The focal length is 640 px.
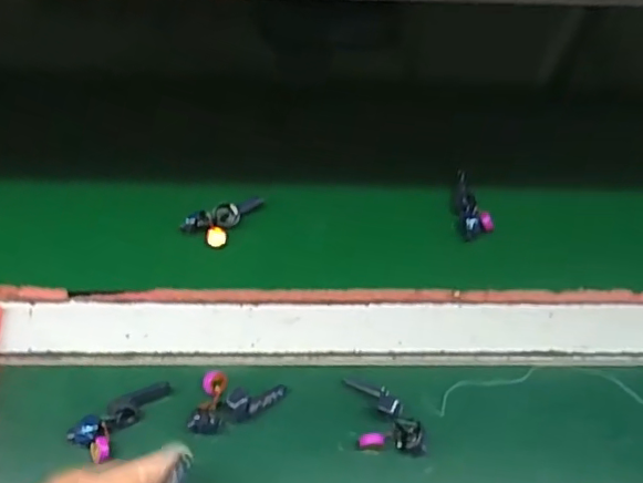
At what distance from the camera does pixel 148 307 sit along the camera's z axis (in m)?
0.360

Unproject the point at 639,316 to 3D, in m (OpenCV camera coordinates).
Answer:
(0.191, 0.046, 0.406)

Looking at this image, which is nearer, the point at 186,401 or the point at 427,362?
the point at 186,401

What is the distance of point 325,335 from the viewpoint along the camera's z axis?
0.369 metres

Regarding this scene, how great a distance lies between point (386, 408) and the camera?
335 mm

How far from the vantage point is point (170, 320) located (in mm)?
359

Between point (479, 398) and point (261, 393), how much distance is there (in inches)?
4.74

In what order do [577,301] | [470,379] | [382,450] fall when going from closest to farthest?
[382,450] < [470,379] < [577,301]

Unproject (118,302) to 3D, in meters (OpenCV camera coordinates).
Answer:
(-0.118, 0.036, 0.361)

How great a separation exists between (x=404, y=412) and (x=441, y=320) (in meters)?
0.066

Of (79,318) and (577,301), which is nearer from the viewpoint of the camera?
(79,318)

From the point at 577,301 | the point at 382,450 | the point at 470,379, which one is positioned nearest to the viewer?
the point at 382,450

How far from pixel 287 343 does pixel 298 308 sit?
2.4 centimetres

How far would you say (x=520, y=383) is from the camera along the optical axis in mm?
369

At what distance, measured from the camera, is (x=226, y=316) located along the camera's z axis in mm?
367

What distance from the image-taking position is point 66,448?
12.09 inches

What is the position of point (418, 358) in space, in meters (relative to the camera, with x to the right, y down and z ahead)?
(0.055, 0.067, 0.369)

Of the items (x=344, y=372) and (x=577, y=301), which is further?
(x=577, y=301)

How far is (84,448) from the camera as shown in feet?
1.018

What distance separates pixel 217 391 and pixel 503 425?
0.156 meters

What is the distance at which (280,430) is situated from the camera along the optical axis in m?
0.335

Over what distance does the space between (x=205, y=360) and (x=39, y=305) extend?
103mm

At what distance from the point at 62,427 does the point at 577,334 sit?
29.6 centimetres
